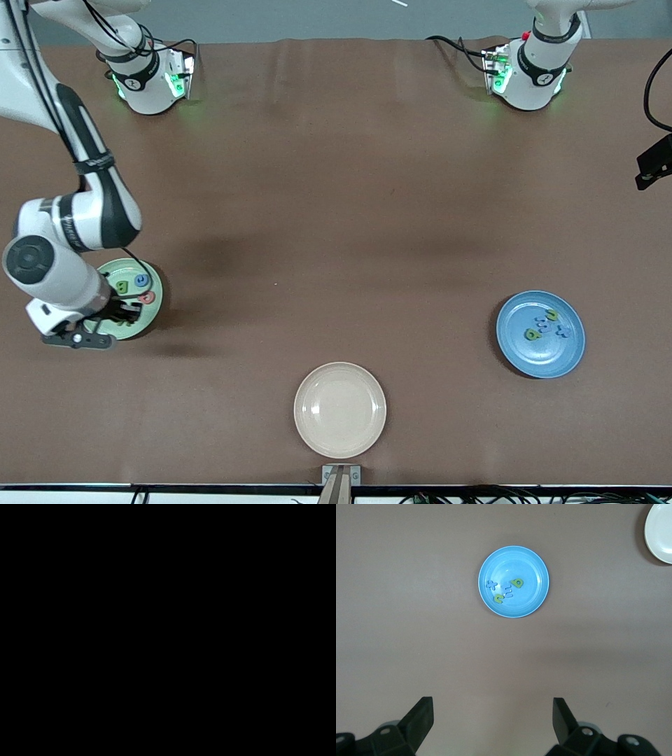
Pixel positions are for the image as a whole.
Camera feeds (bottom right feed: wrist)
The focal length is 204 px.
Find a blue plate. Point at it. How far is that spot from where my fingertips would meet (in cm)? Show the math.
Where the fingertips would meet: pixel (492, 709), depth ≈ 16.4 cm
Blue plate: pixel (538, 562), depth ≈ 56.8 cm
Ahead = object depth - fingertip depth = 56.8 - 16.4 = 40.4 cm
Right of the fingertips ≈ 10.2 cm
Down from the fingertips ≈ -25.9 cm
Straight-line distance = sqrt(ahead^2 + right^2 + down^2) = sqrt(40.4^2 + 10.2^2 + (-25.9)^2) = 49.1 cm
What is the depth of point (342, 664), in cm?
63.6
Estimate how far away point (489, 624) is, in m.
0.61
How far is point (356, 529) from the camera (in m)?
0.58
